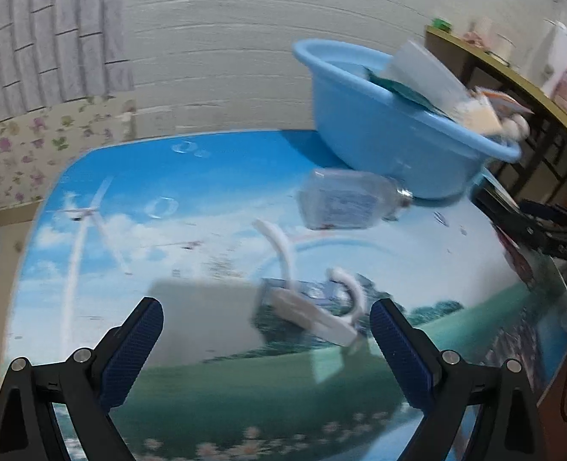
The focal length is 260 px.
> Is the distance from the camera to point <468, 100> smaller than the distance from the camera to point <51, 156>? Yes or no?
yes
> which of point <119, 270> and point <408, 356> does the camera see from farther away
point <119, 270>
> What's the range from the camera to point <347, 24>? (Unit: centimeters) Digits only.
55.4
